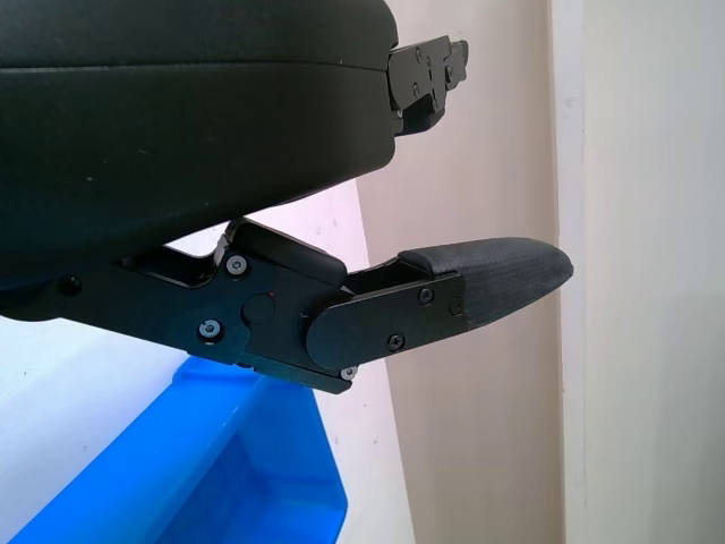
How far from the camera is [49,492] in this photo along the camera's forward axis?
197 millimetres

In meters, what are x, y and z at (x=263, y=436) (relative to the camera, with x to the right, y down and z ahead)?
(-0.070, 0.120, 0.313)

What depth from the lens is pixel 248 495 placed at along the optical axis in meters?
0.324

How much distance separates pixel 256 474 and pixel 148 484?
0.154 meters

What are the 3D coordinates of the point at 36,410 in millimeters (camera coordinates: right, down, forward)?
(-143, 63, 194)

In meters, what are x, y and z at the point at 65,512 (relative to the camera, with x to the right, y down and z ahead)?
(-0.126, 0.104, 0.187)

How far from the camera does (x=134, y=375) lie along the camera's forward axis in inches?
9.55

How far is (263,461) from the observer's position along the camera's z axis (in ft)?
1.067

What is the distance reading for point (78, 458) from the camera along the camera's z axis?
0.211 m

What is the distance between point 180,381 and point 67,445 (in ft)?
0.211

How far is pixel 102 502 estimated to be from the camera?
7.44 inches

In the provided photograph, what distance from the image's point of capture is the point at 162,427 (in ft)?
0.738

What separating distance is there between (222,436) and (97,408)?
0.066m

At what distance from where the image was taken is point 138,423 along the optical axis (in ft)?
0.762

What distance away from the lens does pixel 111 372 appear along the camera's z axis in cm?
23.0

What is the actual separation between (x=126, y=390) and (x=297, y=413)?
107mm
